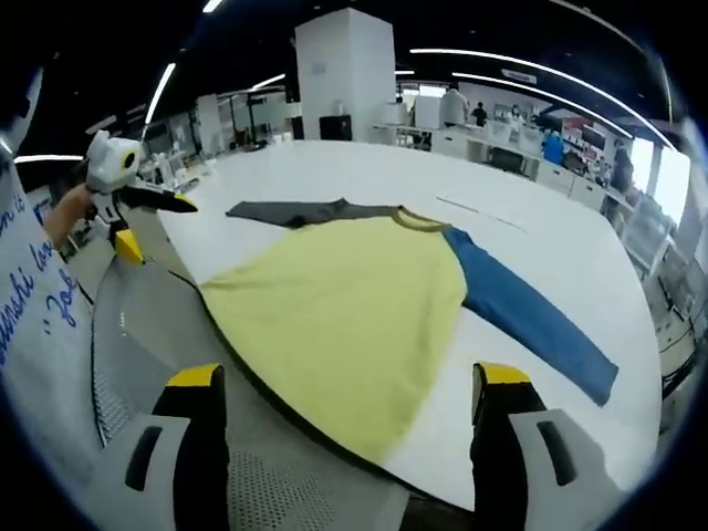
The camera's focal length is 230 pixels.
[request] If you measured from the camera, would the point at x=418, y=79 or the point at x=462, y=376 be closer?
[reply] The point at x=462, y=376, by the look of it.
[request] How much distance separates the camera from the point at x=269, y=144?
[reply] It's 1.586 m away.
[request] how much behind the point at x=335, y=465 is the point at x=278, y=277
[reply] Roughly 0.205 m farther from the camera.
[request] What is the true 3D distance from the point at x=418, y=79 to the point at x=462, y=376?
[reply] roughly 7.307 m
[request] between the point at x=205, y=212 and the point at x=549, y=258 which is further from camera
[reply] The farther one is the point at x=205, y=212.
[request] what's the real distance the point at x=205, y=212 to the point at x=549, y=258
[reply] Roughly 0.928 m.
